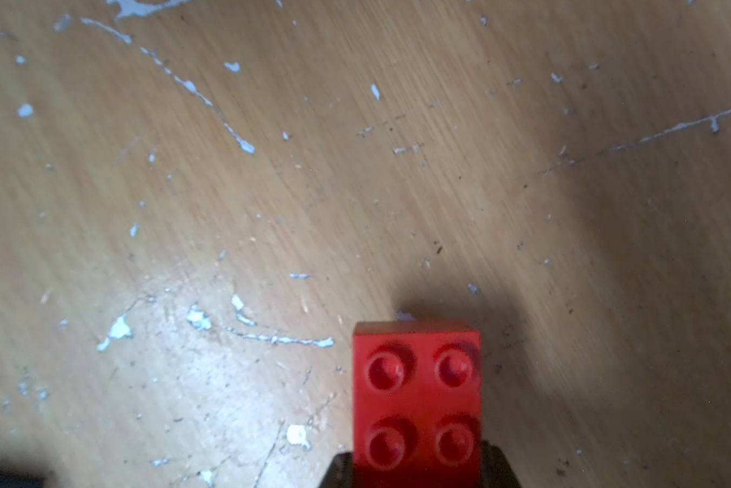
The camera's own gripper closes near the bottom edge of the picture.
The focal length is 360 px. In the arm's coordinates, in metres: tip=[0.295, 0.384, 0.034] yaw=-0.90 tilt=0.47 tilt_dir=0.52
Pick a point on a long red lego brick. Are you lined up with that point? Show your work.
Long red lego brick: pixel (417, 393)
Going straight down, the gripper lands at: (404, 473)
Offset right in the picture ≈ 0.002 m
Offset up in the picture ≈ 0.024 m
Picture right, in the arm's axes = (cos(yaw), sin(yaw)) = (cos(-0.90), sin(-0.90)) = (0.622, -0.783)
Picture up, in the arm's axes = (-sin(yaw), cos(yaw)) = (0.783, 0.622)
Move = offset right × picture right + offset up × picture up = 0.002 × (0.622, -0.783) + 0.024 × (0.783, 0.622) = (0.020, 0.013) m
Target = tip + move = (0.295, 0.384) + (0.020, 0.013) = (0.315, 0.397) m
Length of the move = √(0.020² + 0.013²) = 0.024 m
Lined up (within 0.02 m)? 0.024 ≥ 0.02, so no
